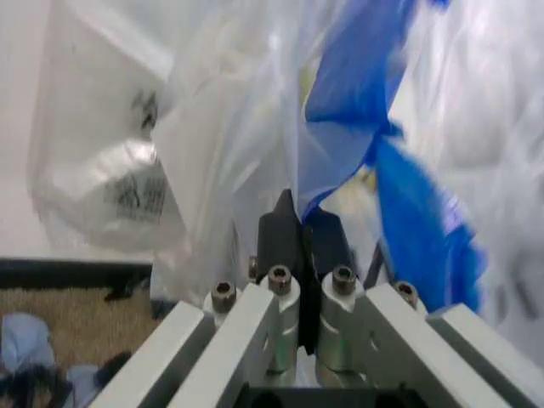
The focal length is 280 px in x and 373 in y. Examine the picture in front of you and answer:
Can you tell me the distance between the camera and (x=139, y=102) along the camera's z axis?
0.210m

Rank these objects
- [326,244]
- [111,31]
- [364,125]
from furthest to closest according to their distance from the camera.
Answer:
[111,31] → [364,125] → [326,244]

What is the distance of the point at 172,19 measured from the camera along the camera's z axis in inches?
7.34

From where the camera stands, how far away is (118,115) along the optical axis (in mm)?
210

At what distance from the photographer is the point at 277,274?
0.296 feet

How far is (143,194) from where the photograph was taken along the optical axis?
0.252 metres

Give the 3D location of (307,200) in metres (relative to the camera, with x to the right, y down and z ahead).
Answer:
(0.016, -0.001, 0.120)

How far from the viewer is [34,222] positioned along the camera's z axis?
323 mm

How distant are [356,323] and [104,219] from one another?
9.70 inches

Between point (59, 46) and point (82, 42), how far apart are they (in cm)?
1.4

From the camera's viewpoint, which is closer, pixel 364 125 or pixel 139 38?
pixel 364 125

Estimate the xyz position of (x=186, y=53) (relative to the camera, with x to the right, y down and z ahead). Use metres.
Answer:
(-0.063, -0.084, 0.203)

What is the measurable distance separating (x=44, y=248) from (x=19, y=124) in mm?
159

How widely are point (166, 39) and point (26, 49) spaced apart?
0.124 metres

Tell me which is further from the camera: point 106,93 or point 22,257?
point 22,257

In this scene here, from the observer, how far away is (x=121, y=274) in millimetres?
441

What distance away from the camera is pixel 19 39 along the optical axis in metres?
0.210

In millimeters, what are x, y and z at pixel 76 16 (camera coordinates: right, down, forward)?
(-122, -88, 171)

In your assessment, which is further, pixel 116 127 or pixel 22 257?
pixel 22 257

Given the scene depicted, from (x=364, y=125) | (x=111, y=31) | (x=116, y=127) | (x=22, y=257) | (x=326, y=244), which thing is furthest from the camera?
(x=22, y=257)

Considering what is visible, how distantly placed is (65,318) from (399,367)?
18.61 inches

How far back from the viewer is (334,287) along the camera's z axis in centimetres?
8.5

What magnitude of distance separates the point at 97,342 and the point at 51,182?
0.265 metres
